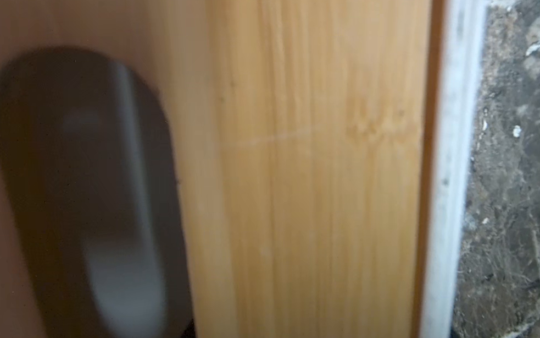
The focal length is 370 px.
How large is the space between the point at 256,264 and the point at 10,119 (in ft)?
0.160

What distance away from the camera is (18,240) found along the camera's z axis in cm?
7.9

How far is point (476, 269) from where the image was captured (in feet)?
0.670

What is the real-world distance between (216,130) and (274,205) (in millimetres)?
16

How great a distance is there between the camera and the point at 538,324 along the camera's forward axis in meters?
0.214

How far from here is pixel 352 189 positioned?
6.3 centimetres

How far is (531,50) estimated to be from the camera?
15.1cm

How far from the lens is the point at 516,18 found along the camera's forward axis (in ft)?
0.479

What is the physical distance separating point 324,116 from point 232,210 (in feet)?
0.076

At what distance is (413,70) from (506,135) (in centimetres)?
15.1

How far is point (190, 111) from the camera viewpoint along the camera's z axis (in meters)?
0.062

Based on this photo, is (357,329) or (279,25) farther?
(357,329)

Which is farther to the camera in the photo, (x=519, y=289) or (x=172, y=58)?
(x=519, y=289)

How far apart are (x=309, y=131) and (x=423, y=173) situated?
2.0 cm

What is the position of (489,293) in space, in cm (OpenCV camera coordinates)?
(12.7, 6.6, 21.0)

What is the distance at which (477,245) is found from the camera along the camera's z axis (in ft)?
0.649

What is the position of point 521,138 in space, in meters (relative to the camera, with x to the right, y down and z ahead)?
(0.125, -0.014, 0.169)

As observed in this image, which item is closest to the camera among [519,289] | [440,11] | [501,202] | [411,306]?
[440,11]

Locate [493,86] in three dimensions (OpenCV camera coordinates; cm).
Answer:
(10.6, -3.6, 16.0)

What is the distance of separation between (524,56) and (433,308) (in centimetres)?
13.9

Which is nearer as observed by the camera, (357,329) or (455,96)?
(455,96)

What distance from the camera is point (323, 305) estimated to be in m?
0.074

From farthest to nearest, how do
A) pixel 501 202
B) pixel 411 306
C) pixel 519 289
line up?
pixel 519 289 > pixel 501 202 > pixel 411 306
